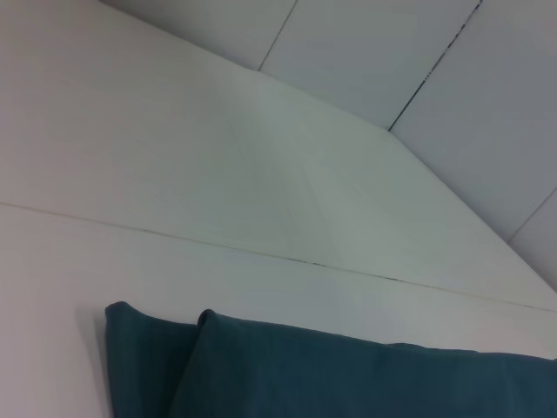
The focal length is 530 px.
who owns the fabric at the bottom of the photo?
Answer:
can't tell from the photo
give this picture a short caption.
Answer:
dark teal fabric against a pale surface
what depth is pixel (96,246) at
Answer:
14.0 inches.
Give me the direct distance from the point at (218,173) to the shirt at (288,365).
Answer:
10.9 inches.
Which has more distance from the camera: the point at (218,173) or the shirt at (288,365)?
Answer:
The point at (218,173).
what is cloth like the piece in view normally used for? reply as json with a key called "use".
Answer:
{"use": "making clothes or covering things"}
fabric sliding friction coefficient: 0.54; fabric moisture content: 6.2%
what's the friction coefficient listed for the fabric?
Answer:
0.54
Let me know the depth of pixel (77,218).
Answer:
14.6 inches.
